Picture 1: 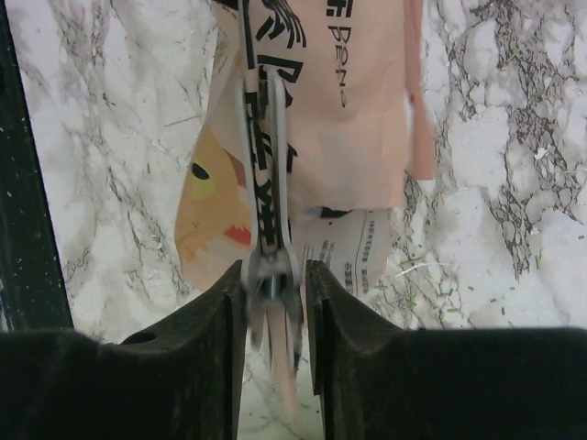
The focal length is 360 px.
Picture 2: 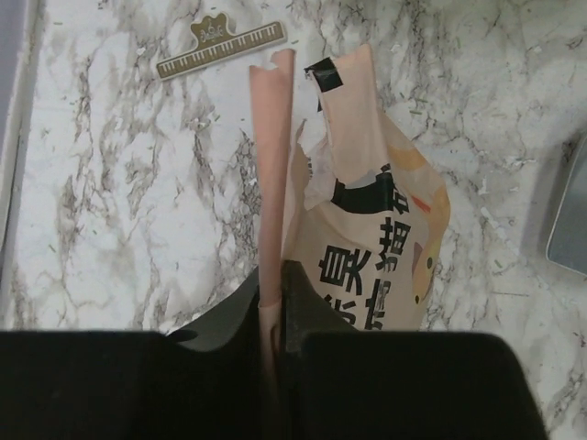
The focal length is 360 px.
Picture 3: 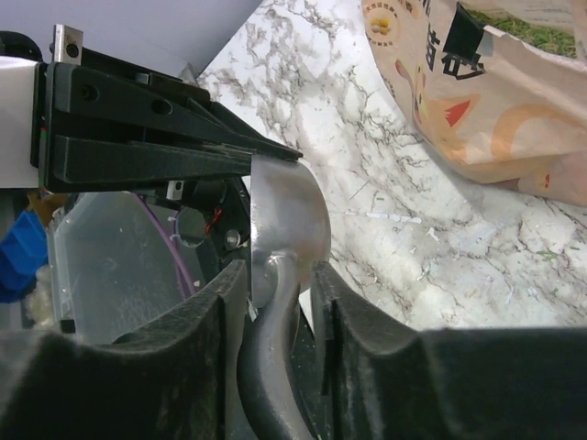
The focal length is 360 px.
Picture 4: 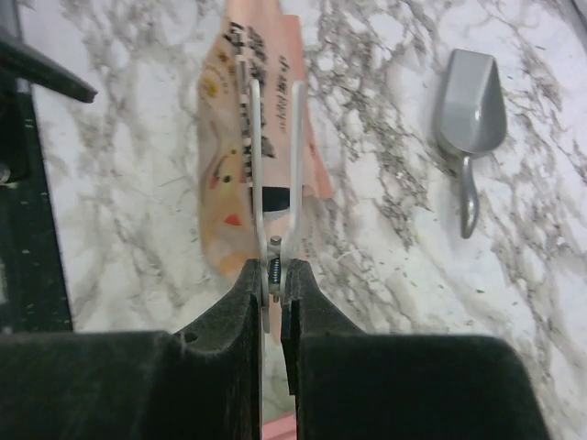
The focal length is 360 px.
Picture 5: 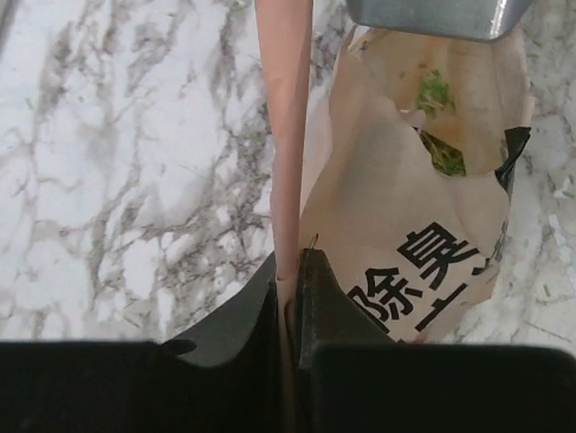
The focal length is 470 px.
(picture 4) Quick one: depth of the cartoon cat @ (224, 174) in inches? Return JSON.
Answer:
{"estimate_in": 12.3}
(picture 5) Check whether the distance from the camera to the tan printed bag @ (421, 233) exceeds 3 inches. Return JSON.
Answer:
{"estimate": true}
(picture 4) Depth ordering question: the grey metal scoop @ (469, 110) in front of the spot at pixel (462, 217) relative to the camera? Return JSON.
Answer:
{"estimate": false}
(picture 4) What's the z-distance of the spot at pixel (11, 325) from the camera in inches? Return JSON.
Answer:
{"estimate_in": 15.0}
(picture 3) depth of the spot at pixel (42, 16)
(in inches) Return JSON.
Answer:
{"estimate_in": 20.6}
